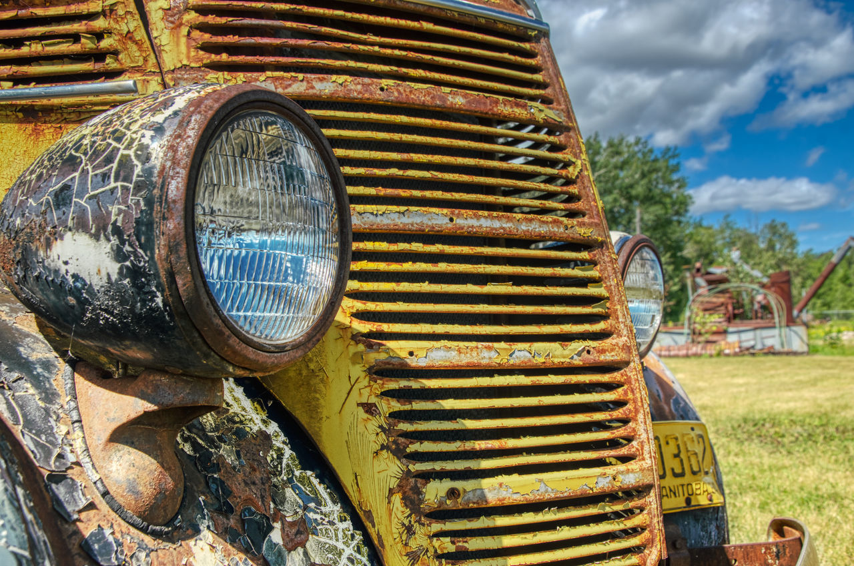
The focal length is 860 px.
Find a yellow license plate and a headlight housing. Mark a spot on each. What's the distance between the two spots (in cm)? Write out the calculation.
Yellow license plate: at (686, 466), depth ≈ 150.9 cm
Headlight housing: at (641, 286), depth ≈ 149.7 cm
Gap in the image plane ≈ 32.5 cm
Depth gap = 150.9 − 149.7 = 1.2 cm
Total distance = √(gap in the image plane² + depth gap²) = √(32.5² + 1.2²) = 32.5 cm
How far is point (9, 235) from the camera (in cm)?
90.7
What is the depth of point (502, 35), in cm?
138.8
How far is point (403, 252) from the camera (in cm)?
119.4
